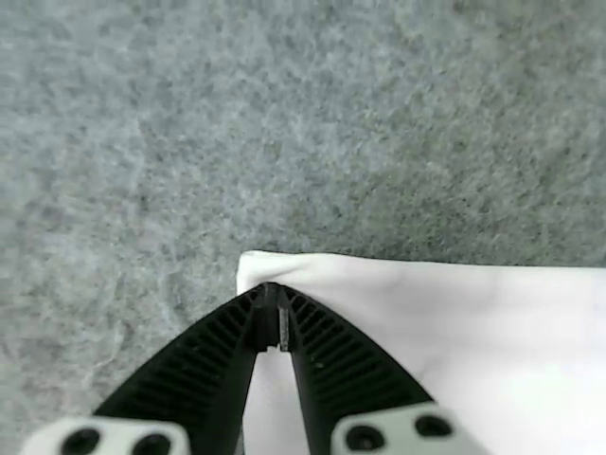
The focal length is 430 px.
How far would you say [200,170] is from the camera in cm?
10.8

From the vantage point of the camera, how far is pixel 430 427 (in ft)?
0.25

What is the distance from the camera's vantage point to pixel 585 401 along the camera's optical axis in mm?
132

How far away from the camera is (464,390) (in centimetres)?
12.9

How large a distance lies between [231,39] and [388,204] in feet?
0.18

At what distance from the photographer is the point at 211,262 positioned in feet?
0.38

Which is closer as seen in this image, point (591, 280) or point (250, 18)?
point (250, 18)

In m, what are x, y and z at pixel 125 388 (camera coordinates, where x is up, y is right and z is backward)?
(-0.032, -0.032, -0.084)

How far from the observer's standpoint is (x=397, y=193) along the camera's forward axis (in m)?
0.11

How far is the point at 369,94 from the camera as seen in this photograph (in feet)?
0.34

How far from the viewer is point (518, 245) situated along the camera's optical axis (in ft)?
0.39

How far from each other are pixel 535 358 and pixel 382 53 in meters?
0.10

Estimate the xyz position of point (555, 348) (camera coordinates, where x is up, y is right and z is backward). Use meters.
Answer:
(-0.037, 0.077, -0.127)

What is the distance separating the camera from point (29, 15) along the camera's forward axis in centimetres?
9.5

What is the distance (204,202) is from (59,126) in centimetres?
3.8

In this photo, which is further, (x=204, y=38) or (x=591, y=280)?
(x=591, y=280)

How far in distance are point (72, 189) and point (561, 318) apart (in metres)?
0.14

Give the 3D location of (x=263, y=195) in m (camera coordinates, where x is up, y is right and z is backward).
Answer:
(0.007, -0.007, -0.110)

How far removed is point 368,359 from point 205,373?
3.5 cm

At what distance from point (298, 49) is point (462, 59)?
0.129 feet
